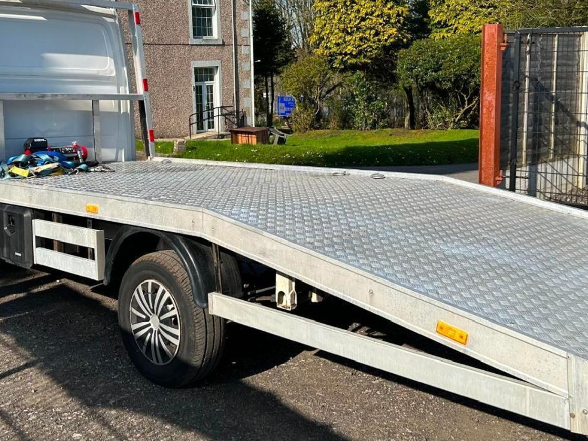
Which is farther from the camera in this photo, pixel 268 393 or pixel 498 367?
pixel 268 393

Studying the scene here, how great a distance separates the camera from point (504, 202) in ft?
16.2

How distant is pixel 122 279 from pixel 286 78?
880 inches

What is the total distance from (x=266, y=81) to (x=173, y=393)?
29334 millimetres

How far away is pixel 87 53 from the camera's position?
7148 millimetres

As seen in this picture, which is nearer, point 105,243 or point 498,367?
point 498,367

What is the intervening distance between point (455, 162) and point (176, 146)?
713 centimetres

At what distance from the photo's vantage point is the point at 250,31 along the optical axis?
88.5ft

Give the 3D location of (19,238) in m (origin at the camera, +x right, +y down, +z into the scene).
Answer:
(-2.08, 0.13, 5.19)

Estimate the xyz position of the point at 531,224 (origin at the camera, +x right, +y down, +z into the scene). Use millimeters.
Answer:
(1460, 21, 4345)

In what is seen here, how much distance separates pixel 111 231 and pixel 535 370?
2.76 metres

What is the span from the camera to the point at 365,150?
53.1 ft

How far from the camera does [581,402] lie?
2.48m

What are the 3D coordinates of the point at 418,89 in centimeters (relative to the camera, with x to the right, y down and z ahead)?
(444, -469, 2471)

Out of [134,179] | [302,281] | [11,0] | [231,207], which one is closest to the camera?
[302,281]

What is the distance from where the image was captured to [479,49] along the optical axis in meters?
22.7

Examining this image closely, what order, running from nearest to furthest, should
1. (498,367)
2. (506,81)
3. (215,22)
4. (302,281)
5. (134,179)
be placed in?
(498,367), (302,281), (134,179), (506,81), (215,22)

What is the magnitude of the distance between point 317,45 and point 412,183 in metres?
24.5

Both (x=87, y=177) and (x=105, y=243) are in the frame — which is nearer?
(x=105, y=243)

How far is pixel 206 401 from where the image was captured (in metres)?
4.03

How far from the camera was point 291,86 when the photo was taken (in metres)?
25.9

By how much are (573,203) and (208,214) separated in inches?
227

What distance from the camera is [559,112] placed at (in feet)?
26.5
